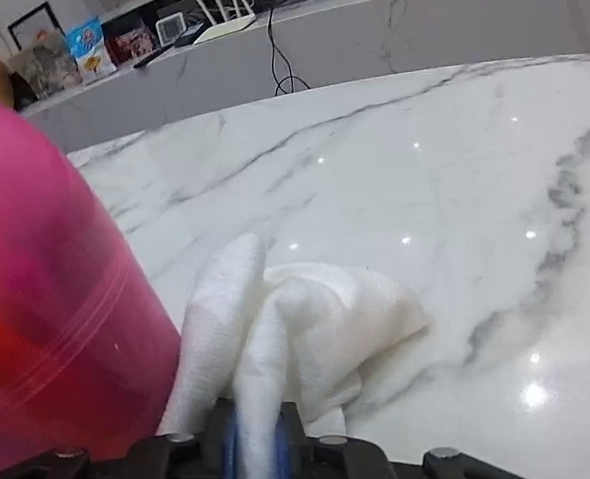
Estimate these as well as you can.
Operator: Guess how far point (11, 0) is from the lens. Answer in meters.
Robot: About 1.81 m
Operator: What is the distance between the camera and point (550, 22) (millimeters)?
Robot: About 1149 mm
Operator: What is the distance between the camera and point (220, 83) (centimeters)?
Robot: About 156 cm
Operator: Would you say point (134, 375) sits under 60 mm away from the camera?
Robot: No
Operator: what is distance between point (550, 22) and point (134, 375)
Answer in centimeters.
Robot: About 139 cm
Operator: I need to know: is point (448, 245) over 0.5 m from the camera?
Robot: No
